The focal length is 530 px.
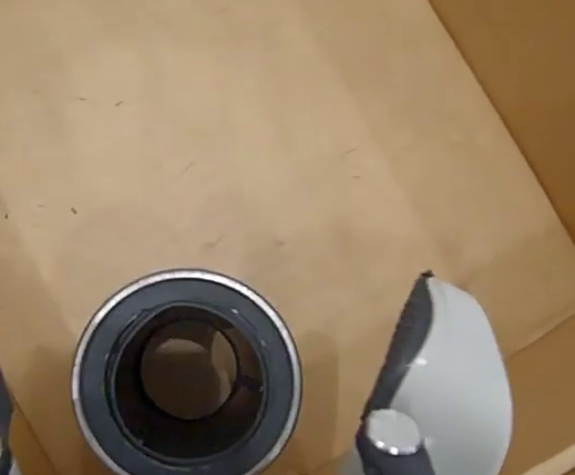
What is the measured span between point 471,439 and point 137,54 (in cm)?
16.7

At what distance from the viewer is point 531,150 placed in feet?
0.669

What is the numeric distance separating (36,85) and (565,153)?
0.600ft

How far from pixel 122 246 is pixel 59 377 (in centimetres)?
5.0

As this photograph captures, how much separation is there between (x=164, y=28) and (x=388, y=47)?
0.081 meters

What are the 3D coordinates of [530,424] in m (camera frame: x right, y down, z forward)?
(0.062, 0.049, 0.142)

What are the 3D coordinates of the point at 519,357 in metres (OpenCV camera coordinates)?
(0.077, 0.041, 0.190)

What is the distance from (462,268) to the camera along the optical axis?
0.646 ft

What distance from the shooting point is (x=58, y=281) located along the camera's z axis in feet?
0.569

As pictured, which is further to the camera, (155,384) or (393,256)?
(393,256)

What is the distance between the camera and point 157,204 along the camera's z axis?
0.605 ft

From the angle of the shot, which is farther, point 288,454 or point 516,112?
point 516,112

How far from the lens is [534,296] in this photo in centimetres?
19.9

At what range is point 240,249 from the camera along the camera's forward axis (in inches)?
7.33

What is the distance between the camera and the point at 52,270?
17.4 centimetres

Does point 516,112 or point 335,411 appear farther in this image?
point 516,112

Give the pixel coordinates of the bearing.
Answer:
(281, 392)

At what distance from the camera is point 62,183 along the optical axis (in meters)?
0.180
